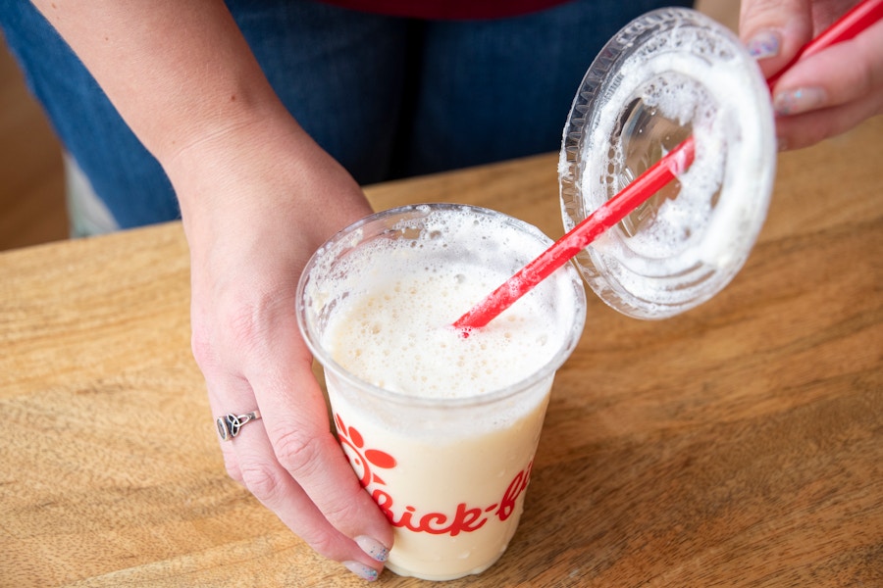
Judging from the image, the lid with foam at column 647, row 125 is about 10 cm long.
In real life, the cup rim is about 9 cm long.
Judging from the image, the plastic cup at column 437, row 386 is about 13 cm long.
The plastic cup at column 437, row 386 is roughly 9 cm across.
